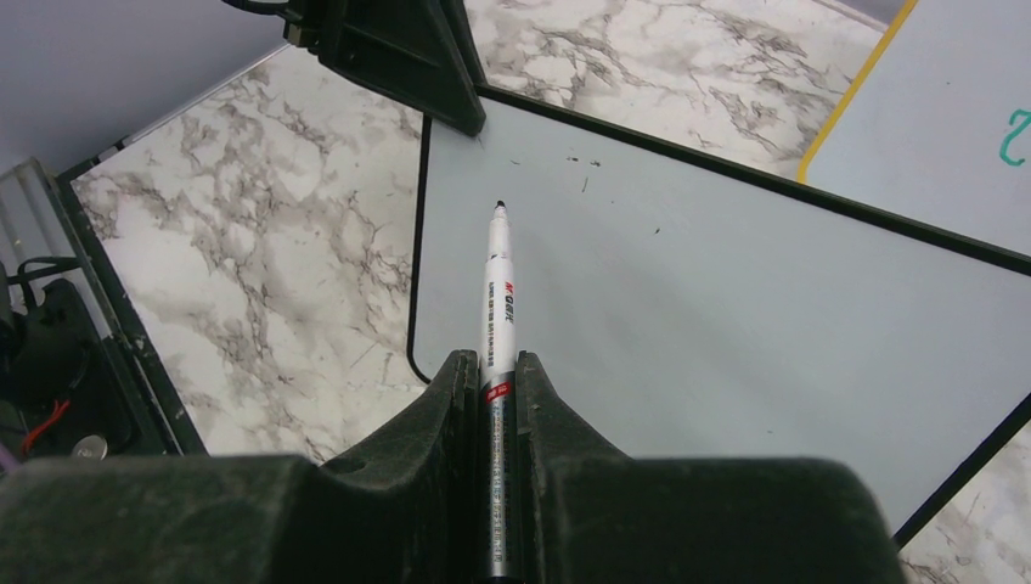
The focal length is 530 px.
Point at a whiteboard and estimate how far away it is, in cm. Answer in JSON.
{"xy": [745, 327], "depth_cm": 24.6}
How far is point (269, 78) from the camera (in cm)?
59.0
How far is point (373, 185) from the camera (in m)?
0.498
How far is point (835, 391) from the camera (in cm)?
23.7
